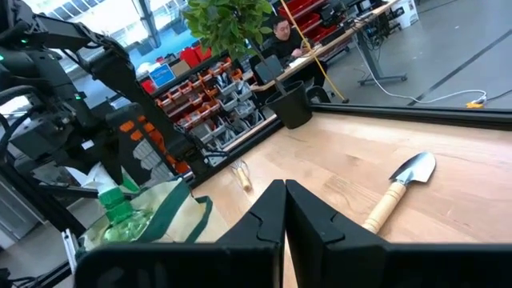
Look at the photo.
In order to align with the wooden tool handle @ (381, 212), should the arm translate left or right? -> Right!
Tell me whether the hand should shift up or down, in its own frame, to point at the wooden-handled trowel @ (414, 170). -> Move the gripper down.
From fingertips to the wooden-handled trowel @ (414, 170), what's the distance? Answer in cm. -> 29.0 centimetres away.
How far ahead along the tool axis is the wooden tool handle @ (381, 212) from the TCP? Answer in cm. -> 15.3 centimetres from the fingertips.
